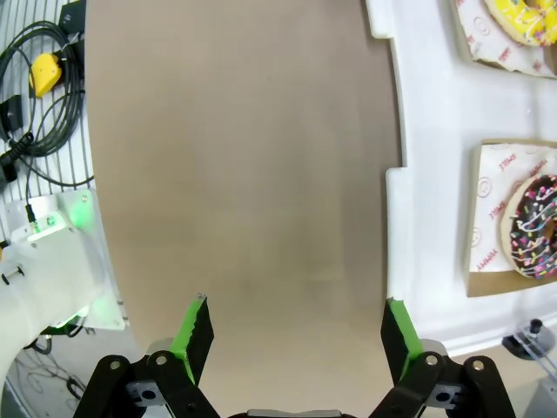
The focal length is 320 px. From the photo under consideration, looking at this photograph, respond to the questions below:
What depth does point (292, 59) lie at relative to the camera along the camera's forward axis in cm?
22.8

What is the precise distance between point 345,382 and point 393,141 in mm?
246

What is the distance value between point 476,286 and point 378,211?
11.6 centimetres

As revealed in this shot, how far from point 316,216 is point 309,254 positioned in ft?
0.111

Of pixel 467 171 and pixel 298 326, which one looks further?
pixel 298 326

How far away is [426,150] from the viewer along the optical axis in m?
0.231

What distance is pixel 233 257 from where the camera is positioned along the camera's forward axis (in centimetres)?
27.2

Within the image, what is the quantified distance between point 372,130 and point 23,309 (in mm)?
424

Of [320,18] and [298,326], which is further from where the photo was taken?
[298,326]

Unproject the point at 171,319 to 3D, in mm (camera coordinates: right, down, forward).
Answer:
(-109, 102, 294)

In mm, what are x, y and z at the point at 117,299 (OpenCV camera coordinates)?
(-265, 134, 458)

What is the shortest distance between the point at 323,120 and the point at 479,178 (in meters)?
0.142

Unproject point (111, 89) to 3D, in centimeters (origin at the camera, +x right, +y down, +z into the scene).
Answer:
(-15.2, -11.6, 24.2)

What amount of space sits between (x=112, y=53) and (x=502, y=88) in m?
0.350

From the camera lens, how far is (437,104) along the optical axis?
22.1 cm

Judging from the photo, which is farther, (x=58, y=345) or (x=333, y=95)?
(x=58, y=345)

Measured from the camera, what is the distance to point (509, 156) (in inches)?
8.73

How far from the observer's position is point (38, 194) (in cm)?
42.3

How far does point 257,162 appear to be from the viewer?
9.85 inches

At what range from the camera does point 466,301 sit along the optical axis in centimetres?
25.9

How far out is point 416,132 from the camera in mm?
228
